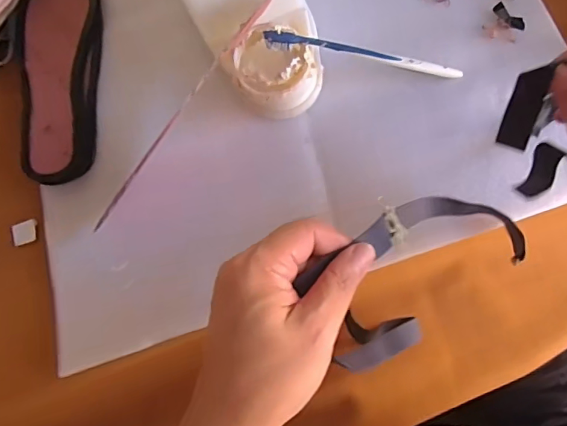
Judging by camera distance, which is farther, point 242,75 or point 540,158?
point 242,75

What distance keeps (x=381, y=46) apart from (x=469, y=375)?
0.328 meters

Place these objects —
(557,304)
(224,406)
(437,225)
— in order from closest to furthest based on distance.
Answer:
1. (224,406)
2. (437,225)
3. (557,304)

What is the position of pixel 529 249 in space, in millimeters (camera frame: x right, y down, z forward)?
(262, 39, 481)

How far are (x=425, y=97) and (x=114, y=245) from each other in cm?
30.6

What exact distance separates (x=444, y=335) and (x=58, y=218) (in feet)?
1.229

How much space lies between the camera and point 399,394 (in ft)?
1.476

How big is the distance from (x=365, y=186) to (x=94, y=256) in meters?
0.239

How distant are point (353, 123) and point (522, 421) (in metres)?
0.317

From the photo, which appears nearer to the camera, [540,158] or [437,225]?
[540,158]

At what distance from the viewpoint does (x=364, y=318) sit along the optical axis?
0.470 m

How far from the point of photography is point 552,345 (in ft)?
1.460

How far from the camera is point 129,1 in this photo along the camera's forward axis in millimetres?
498

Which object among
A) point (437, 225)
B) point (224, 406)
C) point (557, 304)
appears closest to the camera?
point (224, 406)

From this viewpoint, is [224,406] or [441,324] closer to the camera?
[224,406]

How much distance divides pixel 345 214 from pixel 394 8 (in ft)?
0.716

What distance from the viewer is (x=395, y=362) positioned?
0.465 m

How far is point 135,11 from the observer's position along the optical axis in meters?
0.494

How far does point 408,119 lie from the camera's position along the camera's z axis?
426 millimetres

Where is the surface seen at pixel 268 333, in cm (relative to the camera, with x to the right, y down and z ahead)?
(-0.5, 6.2, 26.4)

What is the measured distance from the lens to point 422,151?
42.0cm

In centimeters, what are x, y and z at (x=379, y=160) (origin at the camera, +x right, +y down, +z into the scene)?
(8.9, -4.9, 42.5)

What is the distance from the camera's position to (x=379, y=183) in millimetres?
421
